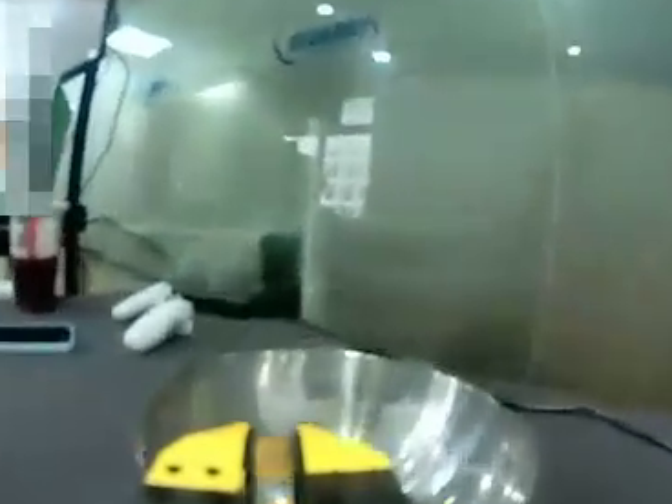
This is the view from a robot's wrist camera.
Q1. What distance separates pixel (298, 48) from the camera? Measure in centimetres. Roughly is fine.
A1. Close to 67 cm.

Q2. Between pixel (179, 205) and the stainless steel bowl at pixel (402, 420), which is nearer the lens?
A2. The stainless steel bowl at pixel (402, 420), I think.

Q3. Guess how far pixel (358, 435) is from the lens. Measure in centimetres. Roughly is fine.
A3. Looks like 22 cm.

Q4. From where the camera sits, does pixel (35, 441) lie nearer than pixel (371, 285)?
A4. yes

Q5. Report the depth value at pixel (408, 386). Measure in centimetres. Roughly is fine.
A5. 24 cm or so.

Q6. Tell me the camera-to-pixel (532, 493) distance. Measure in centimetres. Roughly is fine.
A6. I'd say 23 cm.

